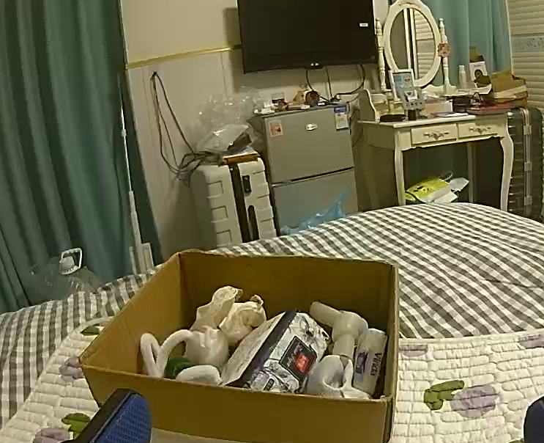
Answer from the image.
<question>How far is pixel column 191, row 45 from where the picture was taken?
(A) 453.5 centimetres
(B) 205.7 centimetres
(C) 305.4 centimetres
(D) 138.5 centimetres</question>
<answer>(B)</answer>
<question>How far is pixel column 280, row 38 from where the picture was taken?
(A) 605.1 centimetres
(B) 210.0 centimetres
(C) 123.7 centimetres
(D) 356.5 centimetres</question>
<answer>(B)</answer>
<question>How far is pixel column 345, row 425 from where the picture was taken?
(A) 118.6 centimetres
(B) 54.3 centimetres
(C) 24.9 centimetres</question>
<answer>(C)</answer>
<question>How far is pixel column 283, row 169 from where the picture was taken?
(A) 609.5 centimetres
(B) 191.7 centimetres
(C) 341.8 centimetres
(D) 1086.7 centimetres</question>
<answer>(B)</answer>
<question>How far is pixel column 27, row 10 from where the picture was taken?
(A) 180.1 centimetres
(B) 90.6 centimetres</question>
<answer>(A)</answer>
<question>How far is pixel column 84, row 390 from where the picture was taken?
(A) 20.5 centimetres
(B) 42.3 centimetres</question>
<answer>(B)</answer>
